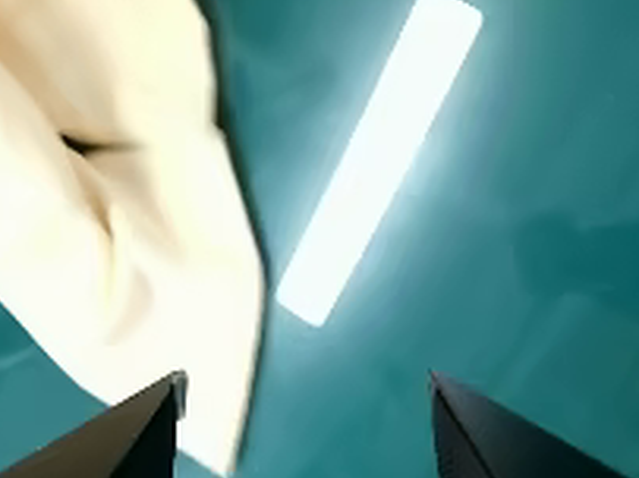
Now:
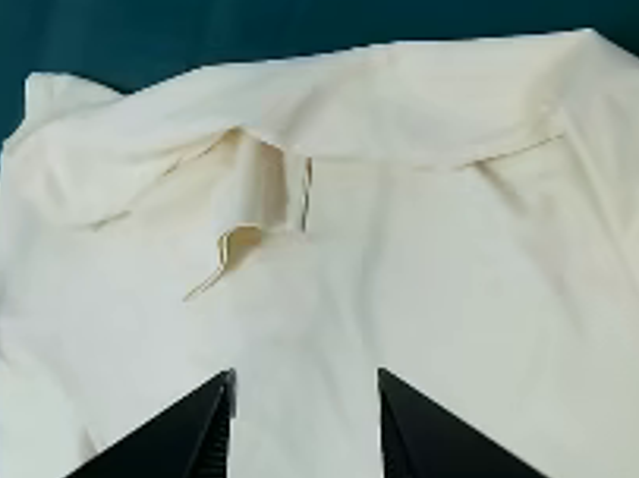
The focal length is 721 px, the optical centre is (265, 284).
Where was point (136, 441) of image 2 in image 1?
on the gripper
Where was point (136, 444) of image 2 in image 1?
on the gripper
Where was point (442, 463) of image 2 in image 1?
on the gripper
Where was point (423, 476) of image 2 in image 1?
on the gripper
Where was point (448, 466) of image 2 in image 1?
on the gripper
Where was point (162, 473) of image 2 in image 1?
on the gripper
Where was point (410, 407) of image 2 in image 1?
on the gripper
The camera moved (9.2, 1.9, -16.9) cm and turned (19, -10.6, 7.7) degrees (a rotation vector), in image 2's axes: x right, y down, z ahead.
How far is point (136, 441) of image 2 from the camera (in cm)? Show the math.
Same point in image 1: it moves with the camera, so can't triangulate
Depth by eye ≈ 12.7 cm
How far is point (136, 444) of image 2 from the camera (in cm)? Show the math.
Same point in image 1: it moves with the camera, so can't triangulate
Depth by eye ≈ 12.6 cm
